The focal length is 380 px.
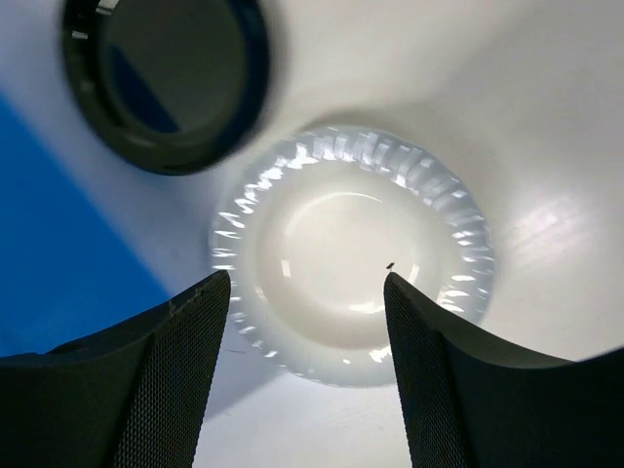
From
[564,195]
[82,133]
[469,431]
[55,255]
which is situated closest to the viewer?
[469,431]

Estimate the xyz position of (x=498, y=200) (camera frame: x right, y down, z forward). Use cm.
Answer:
(11.7, -2.0, 25.0)

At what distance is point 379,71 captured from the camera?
23.8 cm

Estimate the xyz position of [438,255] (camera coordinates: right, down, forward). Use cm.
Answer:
(8.1, 1.7, 26.5)

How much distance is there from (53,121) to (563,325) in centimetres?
40.4

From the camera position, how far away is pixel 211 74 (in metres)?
0.247

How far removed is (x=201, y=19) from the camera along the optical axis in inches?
9.39

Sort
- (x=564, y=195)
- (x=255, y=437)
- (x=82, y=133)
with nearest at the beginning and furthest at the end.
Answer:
(x=564, y=195)
(x=82, y=133)
(x=255, y=437)

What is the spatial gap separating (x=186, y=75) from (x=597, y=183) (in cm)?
27.2

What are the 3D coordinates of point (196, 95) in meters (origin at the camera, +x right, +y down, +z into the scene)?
(-0.083, -0.090, 0.253)

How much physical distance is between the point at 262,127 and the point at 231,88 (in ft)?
0.104

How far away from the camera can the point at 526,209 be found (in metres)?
0.249

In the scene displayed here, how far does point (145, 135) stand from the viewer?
0.264m

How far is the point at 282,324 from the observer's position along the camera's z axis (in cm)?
28.9

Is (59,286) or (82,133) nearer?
(82,133)

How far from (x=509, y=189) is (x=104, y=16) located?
0.940 ft

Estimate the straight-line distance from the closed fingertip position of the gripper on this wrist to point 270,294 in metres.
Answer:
0.147

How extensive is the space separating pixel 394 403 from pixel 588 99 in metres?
0.258

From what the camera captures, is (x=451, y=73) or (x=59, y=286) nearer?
(x=451, y=73)

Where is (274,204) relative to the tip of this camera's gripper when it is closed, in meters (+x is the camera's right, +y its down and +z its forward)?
(-0.027, -0.038, 0.126)

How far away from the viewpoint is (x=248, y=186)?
27.0 cm

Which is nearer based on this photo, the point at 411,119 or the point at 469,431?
the point at 469,431

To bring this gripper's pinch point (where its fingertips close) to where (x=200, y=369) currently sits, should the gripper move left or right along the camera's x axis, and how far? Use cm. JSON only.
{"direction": "left", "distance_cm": 3.1}

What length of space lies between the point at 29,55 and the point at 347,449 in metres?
0.405

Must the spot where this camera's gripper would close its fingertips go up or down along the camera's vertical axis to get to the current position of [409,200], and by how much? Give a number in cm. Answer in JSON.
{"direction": "up", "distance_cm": 4.0}

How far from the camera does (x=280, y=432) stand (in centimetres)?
34.7

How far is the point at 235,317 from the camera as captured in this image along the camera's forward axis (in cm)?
28.4
